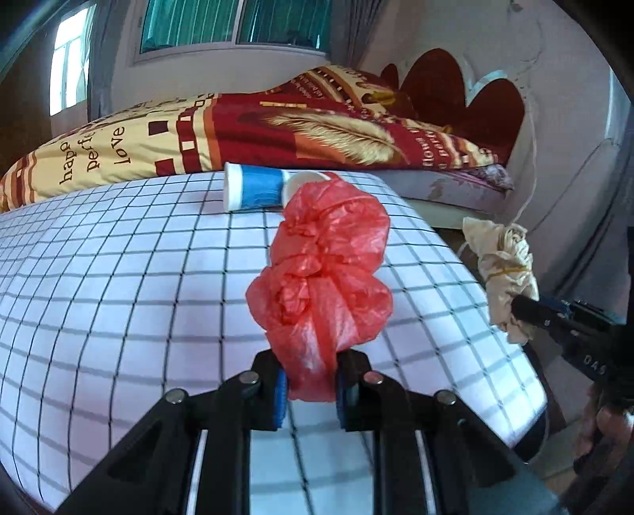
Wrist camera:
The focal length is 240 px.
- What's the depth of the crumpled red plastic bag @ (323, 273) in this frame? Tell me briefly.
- Close to 3.8 inches.
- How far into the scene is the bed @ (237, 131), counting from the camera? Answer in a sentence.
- That's 16.6 inches.
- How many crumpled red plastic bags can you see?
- There is one crumpled red plastic bag.
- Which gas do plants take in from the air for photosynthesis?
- Carbon dioxide
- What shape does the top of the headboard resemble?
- A heart
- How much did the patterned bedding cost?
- I can't tell what the bedding cost from a photo.
